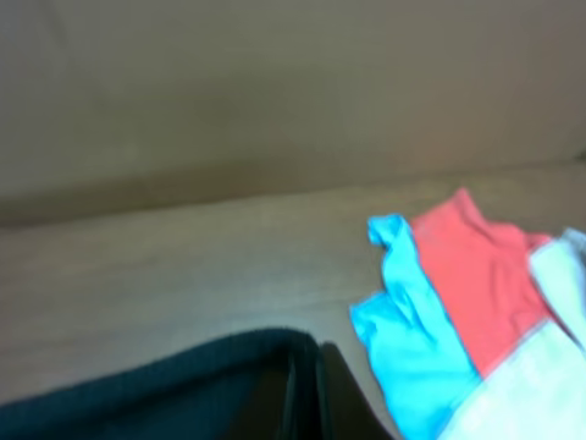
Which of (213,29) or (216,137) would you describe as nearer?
(213,29)

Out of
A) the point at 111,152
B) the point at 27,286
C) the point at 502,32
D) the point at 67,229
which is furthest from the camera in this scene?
the point at 67,229

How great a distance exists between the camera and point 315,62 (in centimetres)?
38.4

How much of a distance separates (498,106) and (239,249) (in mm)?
377

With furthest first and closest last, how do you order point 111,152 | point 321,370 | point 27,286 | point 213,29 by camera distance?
point 27,286 → point 111,152 → point 213,29 → point 321,370

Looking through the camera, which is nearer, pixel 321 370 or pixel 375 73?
pixel 321 370

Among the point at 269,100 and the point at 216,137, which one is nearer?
the point at 269,100

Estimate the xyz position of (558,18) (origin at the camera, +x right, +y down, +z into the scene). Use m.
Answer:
(0.263, -0.199, 0.379)

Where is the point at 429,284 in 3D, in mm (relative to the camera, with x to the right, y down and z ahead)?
(173, 81, 498)

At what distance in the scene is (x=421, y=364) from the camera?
45.5cm

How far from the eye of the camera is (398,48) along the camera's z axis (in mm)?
383

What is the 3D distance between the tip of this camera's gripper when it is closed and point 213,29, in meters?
0.32

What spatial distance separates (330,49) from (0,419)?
0.51 meters

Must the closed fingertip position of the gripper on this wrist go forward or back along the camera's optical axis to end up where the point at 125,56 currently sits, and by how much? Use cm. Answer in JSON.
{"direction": "forward", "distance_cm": 25.0}

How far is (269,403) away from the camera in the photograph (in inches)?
2.50

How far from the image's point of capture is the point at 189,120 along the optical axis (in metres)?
0.42

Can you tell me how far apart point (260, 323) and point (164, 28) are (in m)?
0.33

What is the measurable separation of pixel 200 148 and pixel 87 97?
12.8cm

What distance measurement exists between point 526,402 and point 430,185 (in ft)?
1.01

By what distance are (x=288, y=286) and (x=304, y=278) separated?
24mm

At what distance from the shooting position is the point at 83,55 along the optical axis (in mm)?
337

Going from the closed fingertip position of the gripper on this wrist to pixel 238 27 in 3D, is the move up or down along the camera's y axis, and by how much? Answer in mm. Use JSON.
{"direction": "up", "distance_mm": 199}

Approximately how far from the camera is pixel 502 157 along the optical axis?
58.2 centimetres

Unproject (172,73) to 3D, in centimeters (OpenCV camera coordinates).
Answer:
(-11.1, -13.5, 36.7)

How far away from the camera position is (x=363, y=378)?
0.46 m

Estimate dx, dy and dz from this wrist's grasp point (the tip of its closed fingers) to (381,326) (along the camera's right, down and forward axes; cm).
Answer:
(10.4, 9.4, 38.0)

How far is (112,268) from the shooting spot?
51.8cm
